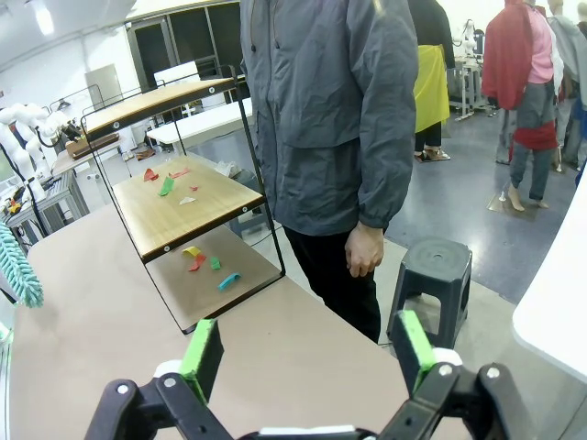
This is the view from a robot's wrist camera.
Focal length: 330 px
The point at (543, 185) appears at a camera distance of 1759 mm.
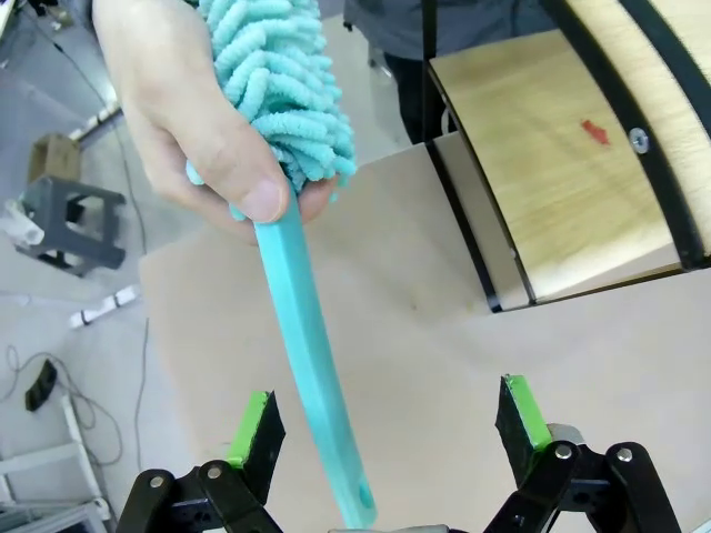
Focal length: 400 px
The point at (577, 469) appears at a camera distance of 84 mm.
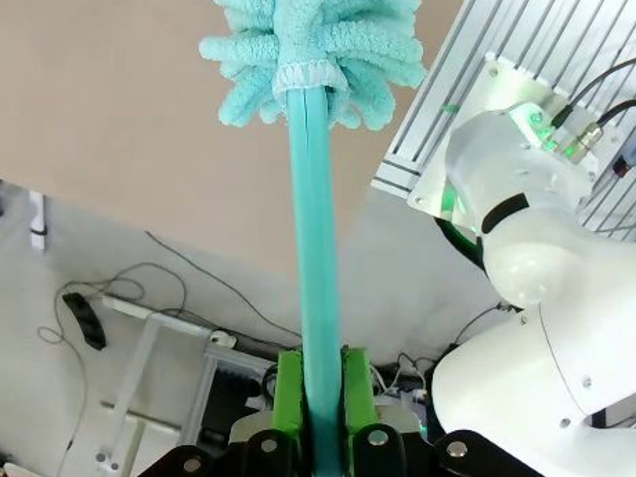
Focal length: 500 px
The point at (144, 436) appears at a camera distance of 2641 mm.
